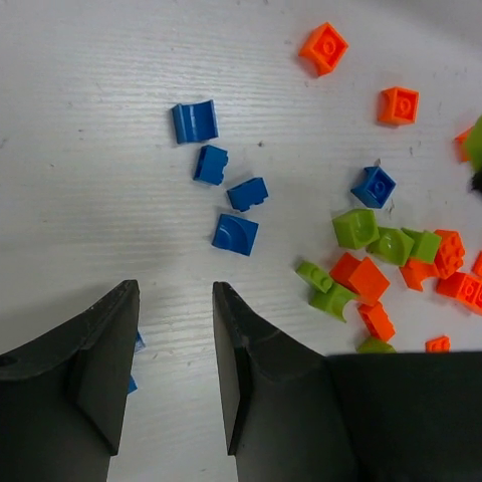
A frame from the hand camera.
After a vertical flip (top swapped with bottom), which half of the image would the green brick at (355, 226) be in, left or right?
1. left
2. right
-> 2.
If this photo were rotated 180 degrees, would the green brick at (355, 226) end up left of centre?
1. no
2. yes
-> 2.
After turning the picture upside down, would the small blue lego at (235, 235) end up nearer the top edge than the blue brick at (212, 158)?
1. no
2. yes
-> 2.
